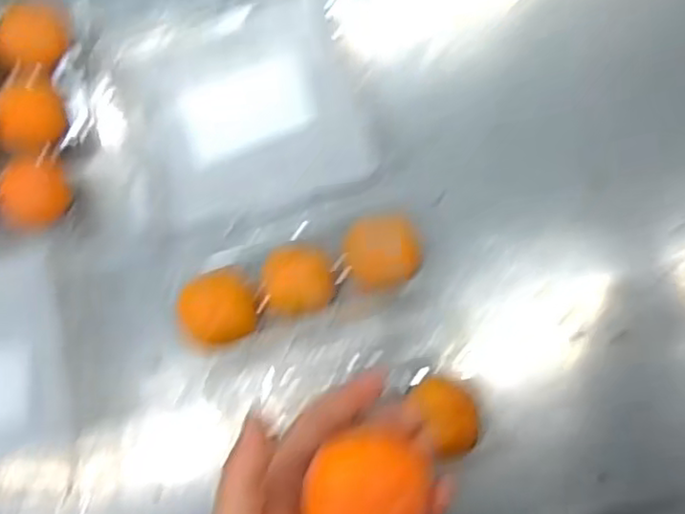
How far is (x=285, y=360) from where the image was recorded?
0.49 m

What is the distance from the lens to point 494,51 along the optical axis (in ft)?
1.67

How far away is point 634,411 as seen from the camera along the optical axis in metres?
0.48

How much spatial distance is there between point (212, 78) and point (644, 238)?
14.00 inches

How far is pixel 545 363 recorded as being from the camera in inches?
19.41

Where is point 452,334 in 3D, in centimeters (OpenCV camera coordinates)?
(8.3, 5.9, 50.0)

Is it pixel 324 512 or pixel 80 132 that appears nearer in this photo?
pixel 324 512

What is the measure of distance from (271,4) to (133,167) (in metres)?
0.17

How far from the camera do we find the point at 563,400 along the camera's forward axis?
489mm

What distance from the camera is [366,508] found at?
0.918 ft

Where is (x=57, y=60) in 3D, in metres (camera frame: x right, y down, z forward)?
(-0.223, -0.153, 0.514)

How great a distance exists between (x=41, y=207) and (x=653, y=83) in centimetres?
47.3

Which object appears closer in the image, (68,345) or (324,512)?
(324,512)

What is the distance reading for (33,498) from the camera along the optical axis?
1.665 ft

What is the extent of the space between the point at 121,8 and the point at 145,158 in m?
0.12

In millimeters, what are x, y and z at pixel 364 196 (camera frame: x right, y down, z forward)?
(17, -46, 507)

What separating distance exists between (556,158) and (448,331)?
156 millimetres

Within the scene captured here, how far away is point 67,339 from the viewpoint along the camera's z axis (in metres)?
0.49

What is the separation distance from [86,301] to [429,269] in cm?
26.4

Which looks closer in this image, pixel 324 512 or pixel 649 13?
pixel 324 512

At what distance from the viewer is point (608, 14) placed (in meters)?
0.51
